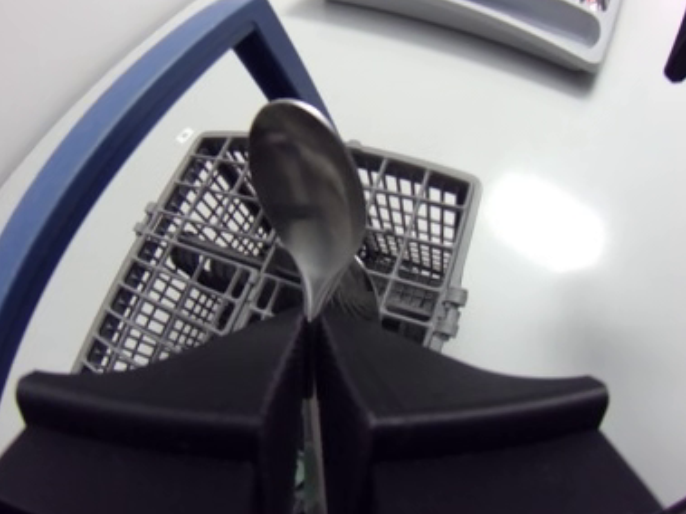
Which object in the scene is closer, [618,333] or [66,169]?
[66,169]

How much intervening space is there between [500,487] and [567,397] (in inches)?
0.54

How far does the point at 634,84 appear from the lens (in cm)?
29.4

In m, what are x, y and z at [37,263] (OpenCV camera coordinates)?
(-0.059, 0.003, 0.064)

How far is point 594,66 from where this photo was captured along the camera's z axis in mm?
279

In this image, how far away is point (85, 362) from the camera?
16.0 centimetres

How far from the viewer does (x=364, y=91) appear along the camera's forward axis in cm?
35.5

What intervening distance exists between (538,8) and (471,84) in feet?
0.443

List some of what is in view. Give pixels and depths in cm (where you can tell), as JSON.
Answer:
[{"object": "blue handle", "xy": [55, 207], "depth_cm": 6.6}, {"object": "metal spoon", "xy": [308, 205]}]

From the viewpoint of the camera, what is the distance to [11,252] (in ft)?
0.204

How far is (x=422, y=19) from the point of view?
0.377 meters

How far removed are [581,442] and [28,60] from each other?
2.126 ft

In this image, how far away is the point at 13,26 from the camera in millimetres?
345

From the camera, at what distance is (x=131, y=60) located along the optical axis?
48.9 cm

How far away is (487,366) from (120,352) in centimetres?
20.6

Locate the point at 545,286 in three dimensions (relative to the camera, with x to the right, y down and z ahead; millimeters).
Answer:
(135, 23, 250)

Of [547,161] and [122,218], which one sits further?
[122,218]

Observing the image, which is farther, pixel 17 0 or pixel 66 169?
pixel 17 0
